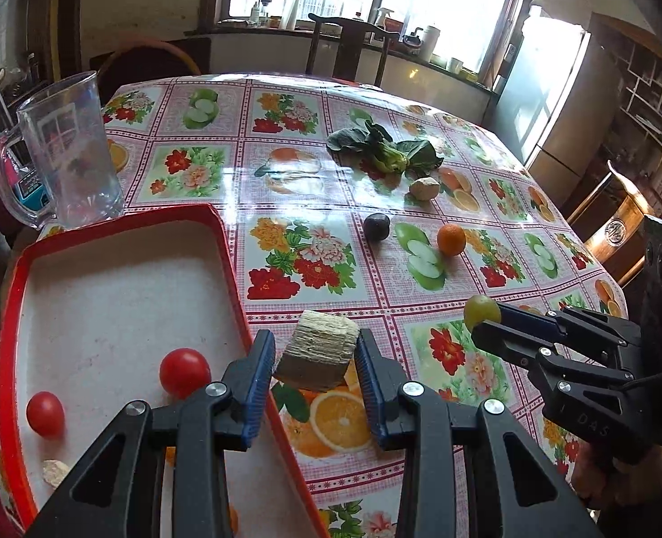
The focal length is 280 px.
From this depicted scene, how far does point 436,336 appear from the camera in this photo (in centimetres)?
22.0

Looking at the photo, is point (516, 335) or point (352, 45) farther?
point (352, 45)

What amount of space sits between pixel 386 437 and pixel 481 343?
108mm

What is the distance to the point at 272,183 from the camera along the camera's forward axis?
0.290m

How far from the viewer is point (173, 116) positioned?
0.965 ft

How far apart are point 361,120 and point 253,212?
0.872 feet

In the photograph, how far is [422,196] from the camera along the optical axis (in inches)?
12.94

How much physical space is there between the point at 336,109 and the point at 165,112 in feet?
0.862

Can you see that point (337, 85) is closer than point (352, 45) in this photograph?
Yes

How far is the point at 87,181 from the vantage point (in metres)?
0.165

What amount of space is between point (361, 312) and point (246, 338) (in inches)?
3.71

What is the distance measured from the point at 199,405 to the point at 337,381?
59 millimetres

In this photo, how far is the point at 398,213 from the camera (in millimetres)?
309

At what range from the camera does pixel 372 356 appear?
0.321ft

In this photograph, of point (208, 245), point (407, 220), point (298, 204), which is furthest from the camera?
point (407, 220)

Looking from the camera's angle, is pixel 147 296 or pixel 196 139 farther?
pixel 196 139

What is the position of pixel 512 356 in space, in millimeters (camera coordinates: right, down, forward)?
(100, 48, 122)

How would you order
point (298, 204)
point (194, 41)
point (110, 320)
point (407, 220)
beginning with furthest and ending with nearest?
point (194, 41) → point (407, 220) → point (298, 204) → point (110, 320)

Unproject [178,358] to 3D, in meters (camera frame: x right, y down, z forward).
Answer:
(-0.087, 0.052, 0.136)

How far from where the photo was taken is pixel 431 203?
34.1cm

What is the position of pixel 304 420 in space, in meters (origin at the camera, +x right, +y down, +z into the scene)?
(-0.016, 0.097, 0.158)

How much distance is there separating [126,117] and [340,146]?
1.004ft

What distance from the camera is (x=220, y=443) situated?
63 millimetres
